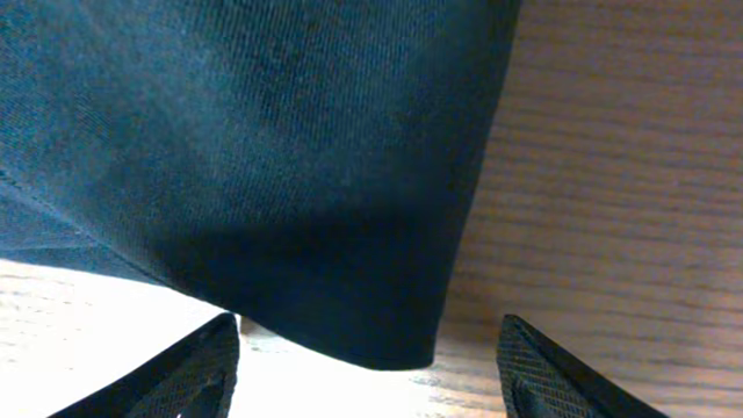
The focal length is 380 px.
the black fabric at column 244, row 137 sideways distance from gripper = left 2.8 cm
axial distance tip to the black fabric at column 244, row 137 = 1.2 cm
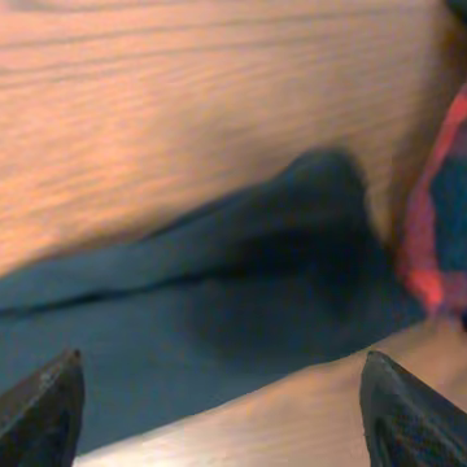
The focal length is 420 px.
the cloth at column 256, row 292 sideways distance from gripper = right 1.6 cm
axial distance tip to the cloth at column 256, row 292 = 9.9 cm
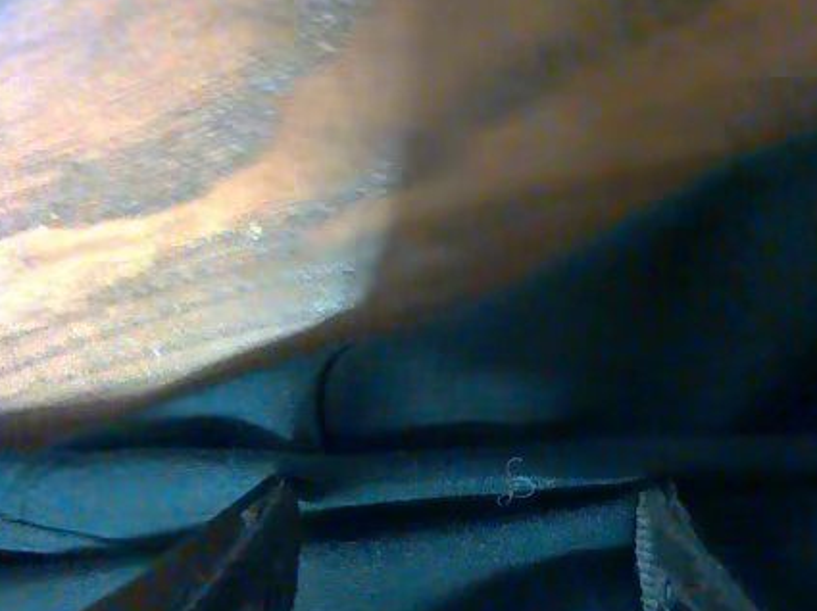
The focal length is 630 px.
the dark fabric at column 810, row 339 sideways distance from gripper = right 4.6 cm
